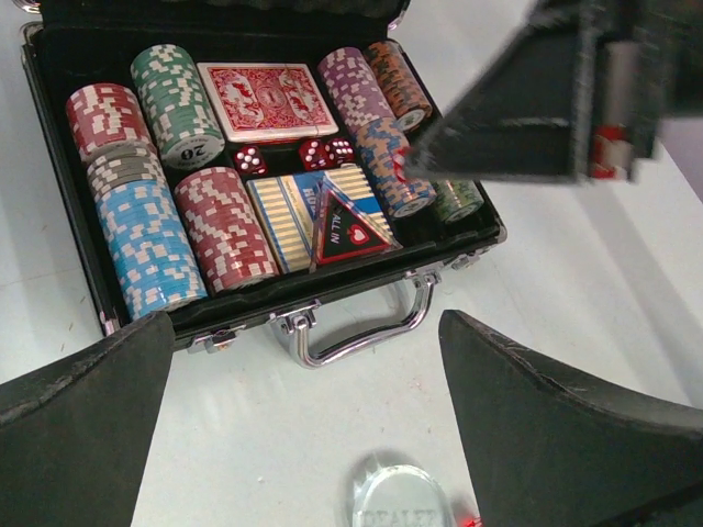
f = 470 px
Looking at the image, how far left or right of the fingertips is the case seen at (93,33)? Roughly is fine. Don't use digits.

Left: thirteen centimetres.

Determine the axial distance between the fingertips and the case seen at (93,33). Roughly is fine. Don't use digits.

Twenty-one centimetres.

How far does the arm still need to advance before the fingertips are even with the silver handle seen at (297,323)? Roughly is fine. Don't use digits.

Six centimetres.

